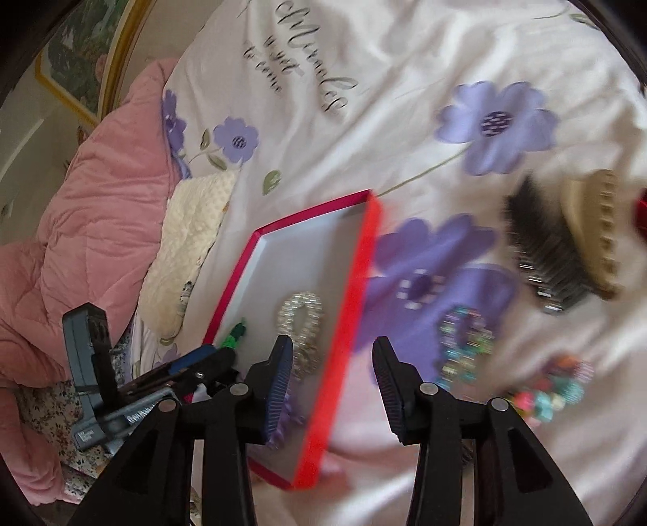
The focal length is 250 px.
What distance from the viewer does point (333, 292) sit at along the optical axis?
0.244 meters

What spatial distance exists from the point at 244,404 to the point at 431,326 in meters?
0.146

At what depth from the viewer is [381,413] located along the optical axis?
164mm

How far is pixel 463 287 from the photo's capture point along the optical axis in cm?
17.1

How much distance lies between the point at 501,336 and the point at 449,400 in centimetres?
10.3

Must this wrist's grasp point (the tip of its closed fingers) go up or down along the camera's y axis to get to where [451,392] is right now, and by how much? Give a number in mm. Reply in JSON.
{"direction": "down", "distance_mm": 43}

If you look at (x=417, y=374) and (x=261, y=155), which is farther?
(x=261, y=155)

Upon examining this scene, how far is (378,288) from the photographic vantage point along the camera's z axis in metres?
0.220

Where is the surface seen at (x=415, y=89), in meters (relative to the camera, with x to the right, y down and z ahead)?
(0.127, -0.275, 0.270)

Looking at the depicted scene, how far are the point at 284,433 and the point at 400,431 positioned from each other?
15.0cm

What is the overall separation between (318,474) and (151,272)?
0.648 metres

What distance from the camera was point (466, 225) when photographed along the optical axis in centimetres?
19.8

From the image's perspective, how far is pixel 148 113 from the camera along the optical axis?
463 mm

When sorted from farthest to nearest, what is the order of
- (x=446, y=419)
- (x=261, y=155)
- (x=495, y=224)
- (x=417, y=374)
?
(x=261, y=155) > (x=495, y=224) > (x=417, y=374) > (x=446, y=419)

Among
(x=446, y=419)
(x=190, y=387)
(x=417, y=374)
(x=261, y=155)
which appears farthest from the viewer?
(x=261, y=155)

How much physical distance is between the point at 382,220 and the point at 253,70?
42.0cm

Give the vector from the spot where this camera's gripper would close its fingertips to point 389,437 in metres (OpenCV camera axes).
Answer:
(0.043, 0.080, 0.023)

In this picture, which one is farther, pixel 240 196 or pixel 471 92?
pixel 240 196

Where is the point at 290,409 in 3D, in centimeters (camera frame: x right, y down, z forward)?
(-3.2, 11.2, 18.9)

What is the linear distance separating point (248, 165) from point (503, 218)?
548 millimetres

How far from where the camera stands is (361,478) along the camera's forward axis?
0.130 metres

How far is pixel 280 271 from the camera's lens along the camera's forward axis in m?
0.323

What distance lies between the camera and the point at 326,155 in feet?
1.159

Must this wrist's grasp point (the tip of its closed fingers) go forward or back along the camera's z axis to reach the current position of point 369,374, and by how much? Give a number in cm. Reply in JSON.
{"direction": "forward", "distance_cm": 5.5}

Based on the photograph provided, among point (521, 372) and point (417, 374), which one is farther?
point (521, 372)

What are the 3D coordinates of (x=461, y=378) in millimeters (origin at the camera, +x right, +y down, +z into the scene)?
(92, 70, 145)

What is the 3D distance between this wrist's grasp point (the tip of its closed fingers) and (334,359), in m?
0.050
